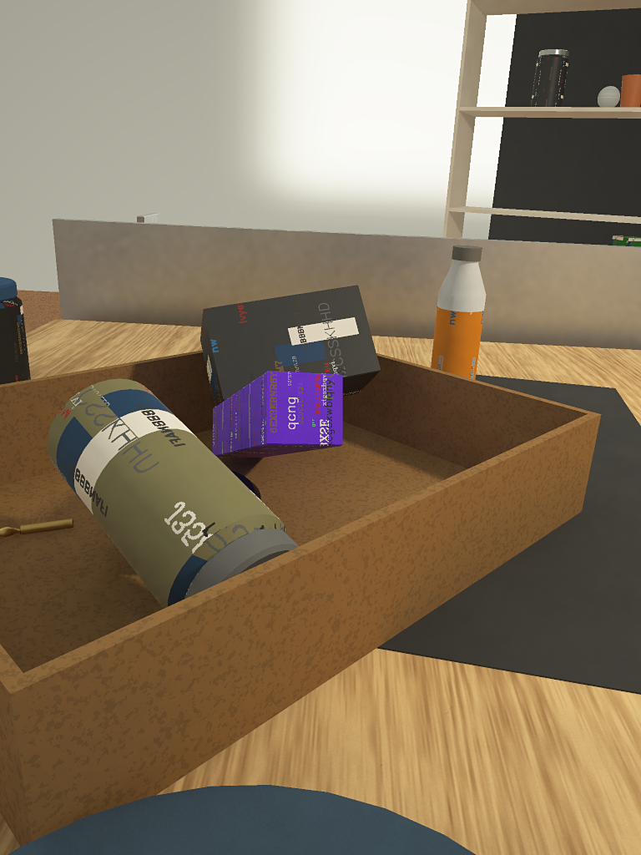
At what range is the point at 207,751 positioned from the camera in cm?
26.9

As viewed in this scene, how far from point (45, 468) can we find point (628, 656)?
405mm

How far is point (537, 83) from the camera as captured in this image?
1.92m

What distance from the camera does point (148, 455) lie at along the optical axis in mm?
320

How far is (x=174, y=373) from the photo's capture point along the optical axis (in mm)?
561

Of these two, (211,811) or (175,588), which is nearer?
(211,811)

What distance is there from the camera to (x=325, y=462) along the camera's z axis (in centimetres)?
54.6

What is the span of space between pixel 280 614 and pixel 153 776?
75 mm

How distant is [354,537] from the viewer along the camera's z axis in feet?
0.98

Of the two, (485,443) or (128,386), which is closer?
(128,386)

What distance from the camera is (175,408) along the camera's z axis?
1.876 feet

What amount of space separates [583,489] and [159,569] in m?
0.32

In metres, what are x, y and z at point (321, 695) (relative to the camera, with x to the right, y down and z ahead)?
(0.001, 0.122, 0.308)

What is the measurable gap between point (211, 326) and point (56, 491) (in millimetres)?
162

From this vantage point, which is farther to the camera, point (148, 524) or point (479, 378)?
point (479, 378)

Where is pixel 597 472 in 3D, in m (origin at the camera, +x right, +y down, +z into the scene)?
(0.230, 0.037, 0.561)

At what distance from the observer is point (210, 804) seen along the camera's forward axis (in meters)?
0.23
